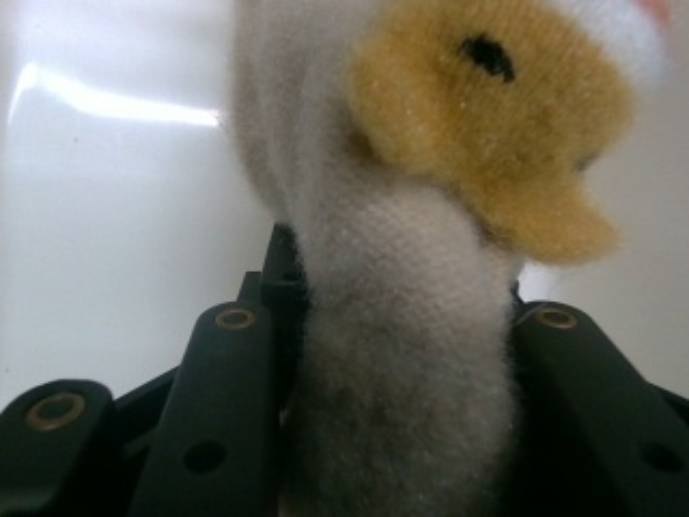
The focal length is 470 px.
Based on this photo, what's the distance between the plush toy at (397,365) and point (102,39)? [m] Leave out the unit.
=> 0.131
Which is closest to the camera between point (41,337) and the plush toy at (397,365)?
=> plush toy at (397,365)
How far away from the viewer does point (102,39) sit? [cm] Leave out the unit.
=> 13.5
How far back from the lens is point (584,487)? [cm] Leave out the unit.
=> 5.6
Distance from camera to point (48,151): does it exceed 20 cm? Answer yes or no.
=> no
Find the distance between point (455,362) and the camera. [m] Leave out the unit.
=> 0.067
